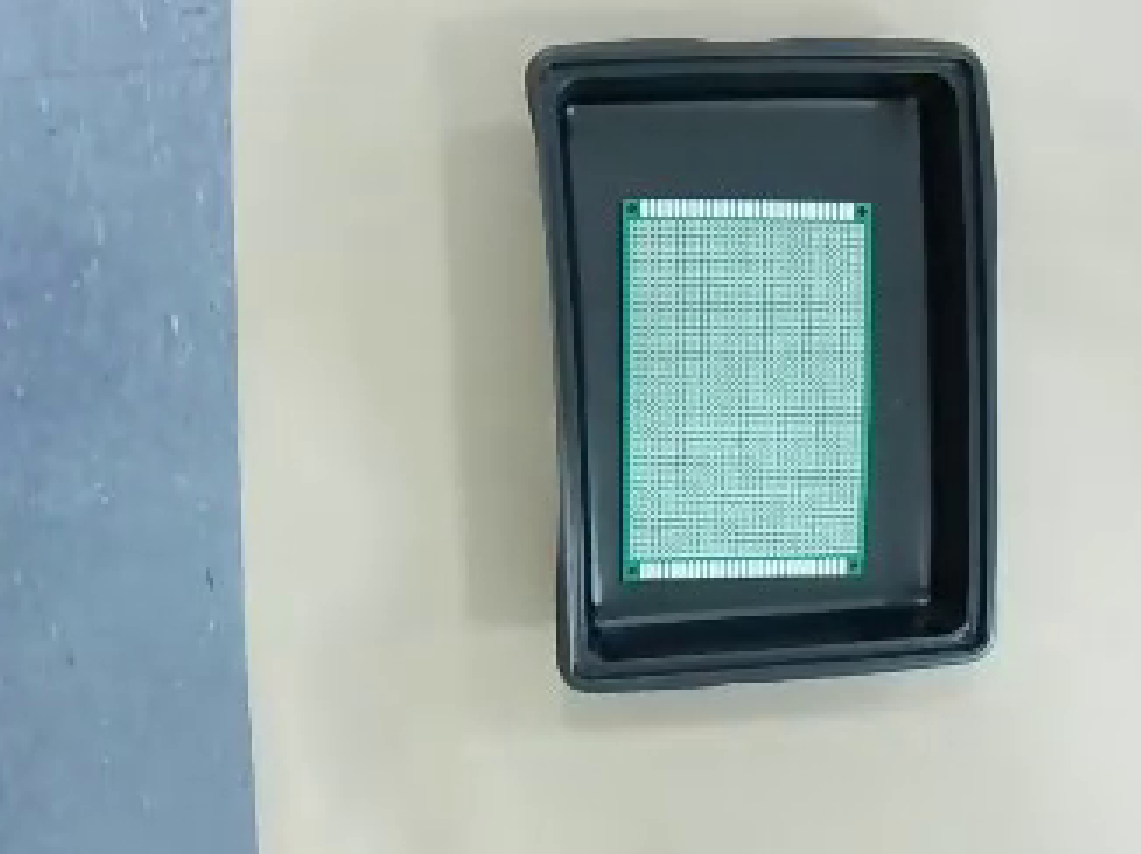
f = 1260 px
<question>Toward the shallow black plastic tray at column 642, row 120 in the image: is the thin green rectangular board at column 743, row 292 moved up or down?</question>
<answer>up</answer>
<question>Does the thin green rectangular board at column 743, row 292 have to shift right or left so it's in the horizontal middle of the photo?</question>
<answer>left</answer>
